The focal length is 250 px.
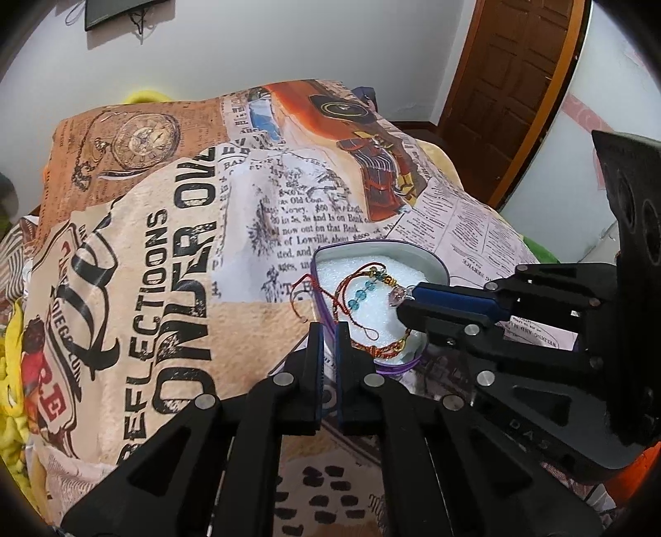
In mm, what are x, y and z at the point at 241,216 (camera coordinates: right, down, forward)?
(-71, -39, 189)

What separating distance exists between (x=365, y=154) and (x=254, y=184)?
210 millimetres

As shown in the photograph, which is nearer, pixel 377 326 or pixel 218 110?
pixel 377 326

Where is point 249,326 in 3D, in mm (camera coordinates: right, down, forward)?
(-55, 41, 162)

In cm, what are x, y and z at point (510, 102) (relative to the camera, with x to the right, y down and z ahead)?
(119.7, -110.0, 111.4)

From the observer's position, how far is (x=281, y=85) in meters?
0.527

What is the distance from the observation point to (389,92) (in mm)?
1420

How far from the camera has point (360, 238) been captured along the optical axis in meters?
0.236

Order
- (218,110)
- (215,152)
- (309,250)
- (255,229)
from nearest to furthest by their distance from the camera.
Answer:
(255,229), (309,250), (215,152), (218,110)

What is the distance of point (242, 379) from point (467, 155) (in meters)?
2.091

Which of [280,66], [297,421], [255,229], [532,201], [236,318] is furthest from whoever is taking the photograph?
[280,66]

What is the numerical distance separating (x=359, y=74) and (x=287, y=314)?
1.592 m

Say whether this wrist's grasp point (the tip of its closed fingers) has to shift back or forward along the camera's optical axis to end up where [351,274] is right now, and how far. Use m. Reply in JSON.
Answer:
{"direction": "forward", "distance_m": 0.048}

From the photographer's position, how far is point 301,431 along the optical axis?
66 millimetres

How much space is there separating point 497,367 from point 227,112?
0.646 metres

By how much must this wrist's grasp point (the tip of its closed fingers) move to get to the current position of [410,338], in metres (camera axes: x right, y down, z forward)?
(0.051, 0.012, 0.023)

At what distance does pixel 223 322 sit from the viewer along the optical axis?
0.504 feet

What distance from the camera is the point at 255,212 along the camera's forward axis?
0.196 meters

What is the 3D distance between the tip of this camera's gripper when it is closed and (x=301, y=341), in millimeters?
47

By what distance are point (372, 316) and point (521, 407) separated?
0.378ft

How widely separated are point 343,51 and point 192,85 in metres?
0.823

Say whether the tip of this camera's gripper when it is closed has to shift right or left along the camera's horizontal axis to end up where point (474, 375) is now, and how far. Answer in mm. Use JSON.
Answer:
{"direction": "right", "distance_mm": 53}

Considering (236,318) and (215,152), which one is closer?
(236,318)

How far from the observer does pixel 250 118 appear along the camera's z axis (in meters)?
0.473

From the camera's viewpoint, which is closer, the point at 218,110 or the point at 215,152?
the point at 215,152

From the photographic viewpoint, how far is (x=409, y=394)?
0.230 feet

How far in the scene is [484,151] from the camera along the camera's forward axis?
148.1cm
